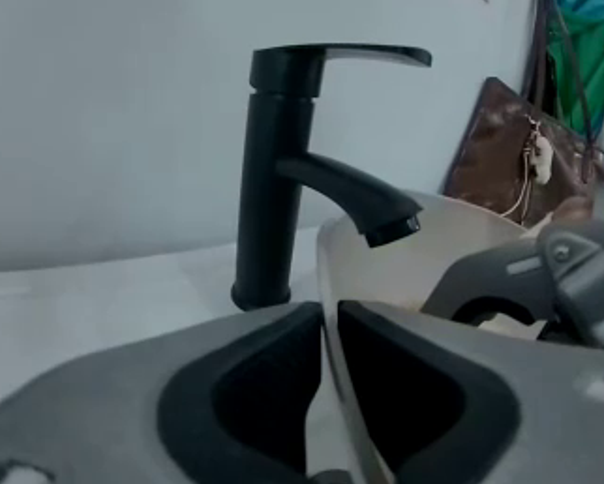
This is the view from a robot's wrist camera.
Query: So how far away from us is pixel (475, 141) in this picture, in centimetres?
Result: 41.0 centimetres.
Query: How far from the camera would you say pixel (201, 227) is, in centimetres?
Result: 26.7 centimetres.
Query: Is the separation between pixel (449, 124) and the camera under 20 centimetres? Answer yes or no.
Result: No.
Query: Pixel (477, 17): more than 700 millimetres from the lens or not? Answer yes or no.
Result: No.
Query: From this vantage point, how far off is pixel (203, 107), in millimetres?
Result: 212 millimetres.
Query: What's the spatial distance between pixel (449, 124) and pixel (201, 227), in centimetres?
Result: 39.0 centimetres.
